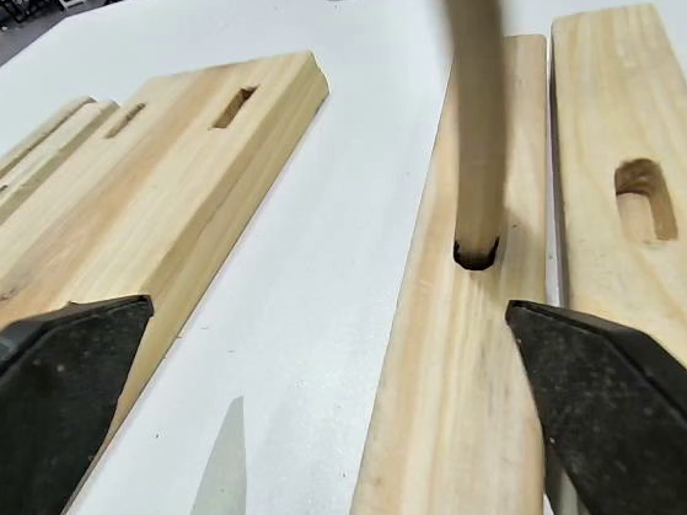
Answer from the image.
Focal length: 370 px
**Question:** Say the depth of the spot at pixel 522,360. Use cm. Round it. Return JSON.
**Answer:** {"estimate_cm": 9}

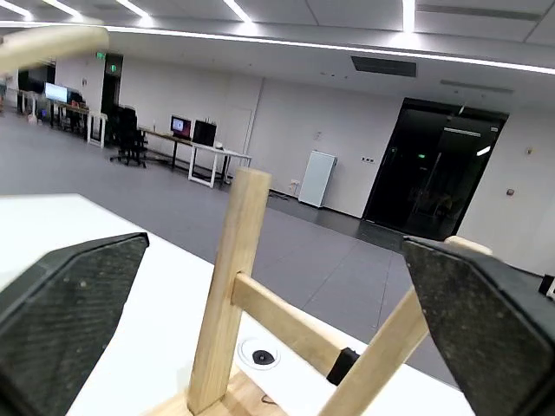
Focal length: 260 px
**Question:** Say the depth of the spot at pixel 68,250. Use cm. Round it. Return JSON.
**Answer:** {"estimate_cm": 6}

